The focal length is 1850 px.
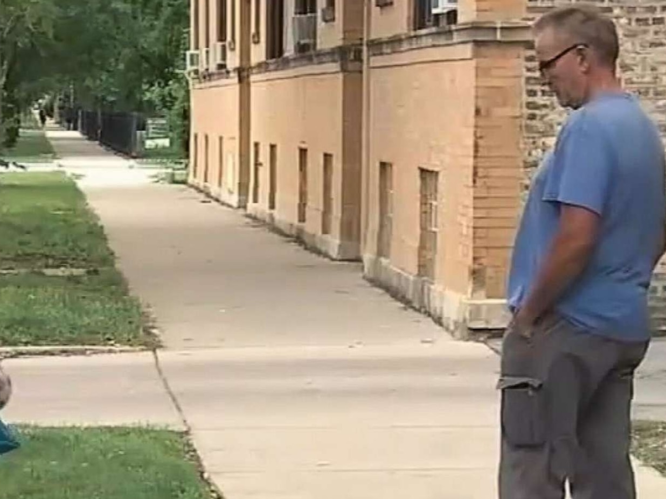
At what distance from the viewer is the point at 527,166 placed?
12.9 m

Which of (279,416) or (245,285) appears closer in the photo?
(279,416)

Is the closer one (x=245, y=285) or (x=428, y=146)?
(x=428, y=146)

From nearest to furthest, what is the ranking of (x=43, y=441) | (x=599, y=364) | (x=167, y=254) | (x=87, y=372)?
(x=599, y=364), (x=43, y=441), (x=87, y=372), (x=167, y=254)

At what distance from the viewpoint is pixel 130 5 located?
52.4 metres

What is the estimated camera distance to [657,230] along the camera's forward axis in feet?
17.3

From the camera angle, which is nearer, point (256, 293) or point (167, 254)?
point (256, 293)

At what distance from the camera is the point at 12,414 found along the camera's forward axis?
10.0m

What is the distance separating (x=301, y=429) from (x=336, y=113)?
10.5 m

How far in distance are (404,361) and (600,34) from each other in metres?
7.06

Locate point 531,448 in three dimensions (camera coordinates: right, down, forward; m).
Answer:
(0.55, 0.56, 5.23)

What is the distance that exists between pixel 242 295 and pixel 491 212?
13.2 feet

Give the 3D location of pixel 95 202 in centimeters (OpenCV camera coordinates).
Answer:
(-409, -81, 3184)

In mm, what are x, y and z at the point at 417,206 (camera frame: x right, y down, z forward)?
(686, -351, 15216)

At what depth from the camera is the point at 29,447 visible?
8.56 metres

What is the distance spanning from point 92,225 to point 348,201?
6.31m

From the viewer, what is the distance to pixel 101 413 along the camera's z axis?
1013cm

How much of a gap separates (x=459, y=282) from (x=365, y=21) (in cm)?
590

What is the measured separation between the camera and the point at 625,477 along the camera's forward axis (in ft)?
17.8

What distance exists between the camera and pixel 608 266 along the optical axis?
5.19 meters

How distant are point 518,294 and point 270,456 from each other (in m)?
3.79

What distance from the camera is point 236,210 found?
29604 mm

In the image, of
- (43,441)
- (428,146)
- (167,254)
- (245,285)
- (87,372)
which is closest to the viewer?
(43,441)
